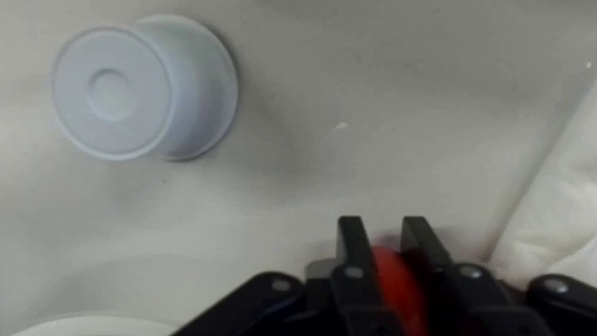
Check: the spot at pixel 213,333 nearer than 5 inches to camera? (Y/N)
Y

How far off is the spot at pixel 256,57 from whoever took this picture?
Around 7.0 inches

Report the depth value at the spot at pixel 87,122.
Around 5.5 inches

Could you estimate how far the spot at pixel 505,8 is from the camera?
Around 6.5 inches

Quick one: the spot at pixel 475,13 or the spot at pixel 209,298, which is farther out from the camera?
The spot at pixel 209,298

is the spot at pixel 231,259 closer than 4 inches to the camera
(Y/N)
N

